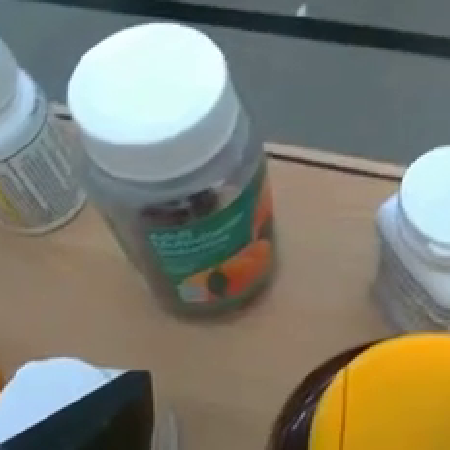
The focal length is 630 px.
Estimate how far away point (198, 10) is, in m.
1.663
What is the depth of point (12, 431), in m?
0.179
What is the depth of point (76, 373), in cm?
18.5
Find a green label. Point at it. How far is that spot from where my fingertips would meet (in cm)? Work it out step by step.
Where the fingertips would meet: at (328, 394), depth ≈ 10.9 cm
Green label: at (216, 253), depth ≈ 22.7 cm
Forward = object depth - fingertip depth = 22.7 - 10.9 = 11.8 cm
Right of the fingertips ≈ -2.9 cm
Down from the fingertips ≈ -3.1 cm
Straight-line distance = √(forward² + right² + down²) = √(11.8² + (-2.9)² + (-3.1)²) = 12.5 cm
